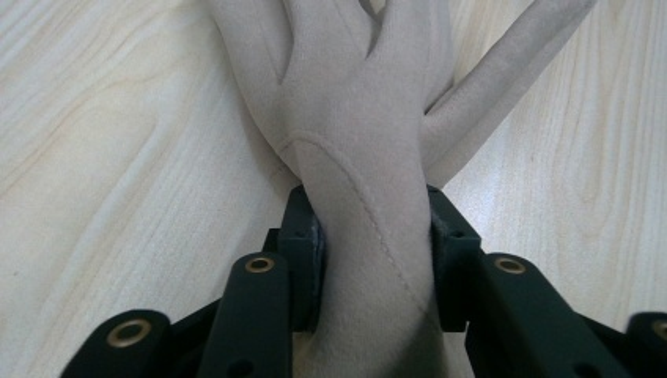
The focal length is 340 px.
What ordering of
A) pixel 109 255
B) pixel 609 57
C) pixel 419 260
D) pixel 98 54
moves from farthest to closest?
pixel 609 57 → pixel 98 54 → pixel 109 255 → pixel 419 260

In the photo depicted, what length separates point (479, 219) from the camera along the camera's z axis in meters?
0.124

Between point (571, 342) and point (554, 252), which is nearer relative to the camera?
point (571, 342)

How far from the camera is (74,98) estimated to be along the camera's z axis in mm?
124

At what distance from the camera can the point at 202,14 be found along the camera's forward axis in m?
0.142

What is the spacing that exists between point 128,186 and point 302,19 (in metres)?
0.079

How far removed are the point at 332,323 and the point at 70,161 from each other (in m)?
0.106

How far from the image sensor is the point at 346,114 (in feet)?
0.282

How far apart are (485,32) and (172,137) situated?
0.142 m

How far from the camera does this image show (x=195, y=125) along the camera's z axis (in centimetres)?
12.5

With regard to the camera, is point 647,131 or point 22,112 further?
point 647,131

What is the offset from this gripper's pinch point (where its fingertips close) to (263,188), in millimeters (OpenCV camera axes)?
(-34, -8, 6)

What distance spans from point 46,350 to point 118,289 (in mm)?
23

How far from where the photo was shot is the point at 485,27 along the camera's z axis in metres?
0.156

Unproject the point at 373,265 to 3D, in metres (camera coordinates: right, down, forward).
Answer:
(0.009, 0.017, 0.077)

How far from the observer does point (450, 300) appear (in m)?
0.079

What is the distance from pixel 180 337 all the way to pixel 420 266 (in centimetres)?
5.2

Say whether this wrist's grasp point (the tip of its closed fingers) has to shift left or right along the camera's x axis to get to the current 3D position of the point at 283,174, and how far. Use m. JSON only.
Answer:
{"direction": "left", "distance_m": 0.027}

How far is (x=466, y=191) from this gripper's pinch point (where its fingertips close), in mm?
40

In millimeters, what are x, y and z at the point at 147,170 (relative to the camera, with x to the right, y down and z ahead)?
(-65, -6, 118)

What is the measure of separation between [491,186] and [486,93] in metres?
0.040

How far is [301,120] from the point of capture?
8.9 centimetres

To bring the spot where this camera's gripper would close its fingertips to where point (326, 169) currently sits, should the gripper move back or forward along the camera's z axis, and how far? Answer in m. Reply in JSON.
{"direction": "back", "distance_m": 0.029}

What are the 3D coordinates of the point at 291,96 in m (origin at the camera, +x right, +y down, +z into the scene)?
(-0.011, -0.025, 0.092)

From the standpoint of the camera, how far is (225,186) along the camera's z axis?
0.119 meters

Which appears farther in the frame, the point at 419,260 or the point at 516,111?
the point at 516,111

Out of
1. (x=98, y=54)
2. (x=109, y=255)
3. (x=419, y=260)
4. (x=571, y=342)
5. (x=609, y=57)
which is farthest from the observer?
(x=609, y=57)
